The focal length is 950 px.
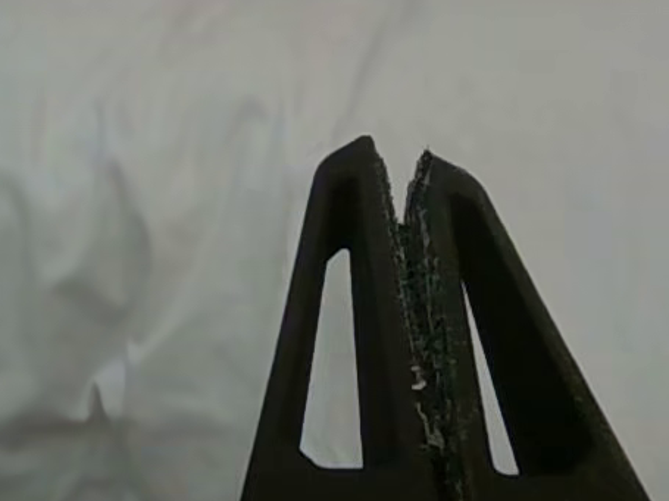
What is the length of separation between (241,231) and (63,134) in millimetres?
150

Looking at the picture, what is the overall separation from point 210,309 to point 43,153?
0.527ft

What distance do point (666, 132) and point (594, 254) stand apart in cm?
8.5

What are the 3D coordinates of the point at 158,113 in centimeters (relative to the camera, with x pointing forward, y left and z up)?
(62.6, 11.7, 9.1)

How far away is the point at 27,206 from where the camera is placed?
2.051 ft

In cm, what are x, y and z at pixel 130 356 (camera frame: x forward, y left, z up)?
(62.6, 13.4, -6.9)

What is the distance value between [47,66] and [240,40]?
13.9cm

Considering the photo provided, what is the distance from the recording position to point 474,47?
1.930 ft

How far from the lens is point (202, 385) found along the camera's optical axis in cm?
60.0

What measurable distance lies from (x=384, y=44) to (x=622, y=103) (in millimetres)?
158

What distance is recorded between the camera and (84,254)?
0.62 m

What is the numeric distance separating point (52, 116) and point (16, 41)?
0.282 feet

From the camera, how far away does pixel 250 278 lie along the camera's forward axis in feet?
1.92

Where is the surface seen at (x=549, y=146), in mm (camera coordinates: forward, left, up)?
(530, -120, 59)

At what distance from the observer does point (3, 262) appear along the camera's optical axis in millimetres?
630

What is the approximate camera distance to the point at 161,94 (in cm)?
63.3

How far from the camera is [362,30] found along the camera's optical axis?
26.44 inches

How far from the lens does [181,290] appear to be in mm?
603
